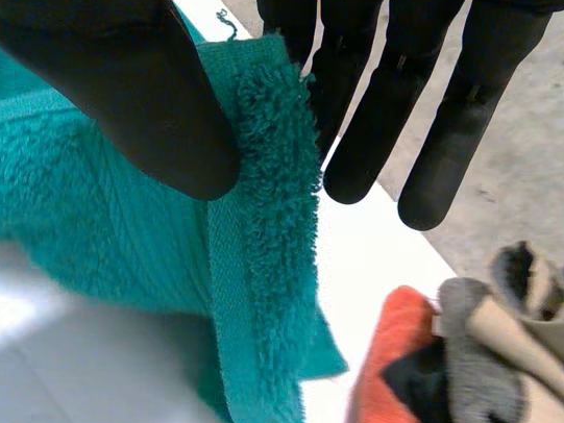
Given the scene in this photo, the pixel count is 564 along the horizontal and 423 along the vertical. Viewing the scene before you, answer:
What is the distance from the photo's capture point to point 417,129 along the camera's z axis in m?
0.603

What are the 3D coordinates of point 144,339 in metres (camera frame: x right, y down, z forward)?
(-0.075, 0.069, 0.224)

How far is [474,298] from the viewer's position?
326 millimetres

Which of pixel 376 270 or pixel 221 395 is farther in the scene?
pixel 376 270

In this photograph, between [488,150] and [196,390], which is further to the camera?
[488,150]

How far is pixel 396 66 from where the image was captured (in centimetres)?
12.6

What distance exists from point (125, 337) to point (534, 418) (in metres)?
0.214

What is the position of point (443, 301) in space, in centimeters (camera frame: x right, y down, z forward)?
(14.2, 8.0, 35.6)

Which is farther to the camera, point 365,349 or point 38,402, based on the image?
point 365,349

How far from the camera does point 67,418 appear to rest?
0.586ft

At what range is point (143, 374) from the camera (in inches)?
8.32

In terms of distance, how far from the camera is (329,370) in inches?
11.89

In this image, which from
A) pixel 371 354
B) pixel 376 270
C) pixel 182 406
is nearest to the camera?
pixel 182 406

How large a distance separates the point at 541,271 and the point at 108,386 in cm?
30.8

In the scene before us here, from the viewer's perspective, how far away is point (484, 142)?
56.8 centimetres

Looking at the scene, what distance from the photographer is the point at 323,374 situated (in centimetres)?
29.6

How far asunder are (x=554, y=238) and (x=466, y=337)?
0.398 meters

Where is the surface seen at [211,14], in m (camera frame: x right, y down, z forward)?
(-0.109, -0.306, 0.639)

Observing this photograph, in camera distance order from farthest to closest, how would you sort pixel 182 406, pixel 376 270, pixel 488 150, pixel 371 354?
pixel 488 150 > pixel 376 270 > pixel 371 354 > pixel 182 406

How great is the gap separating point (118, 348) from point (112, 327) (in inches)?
0.46

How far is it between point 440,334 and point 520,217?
1.119 ft

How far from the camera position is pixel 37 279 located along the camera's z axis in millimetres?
207

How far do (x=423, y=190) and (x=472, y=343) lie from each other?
17.7 centimetres
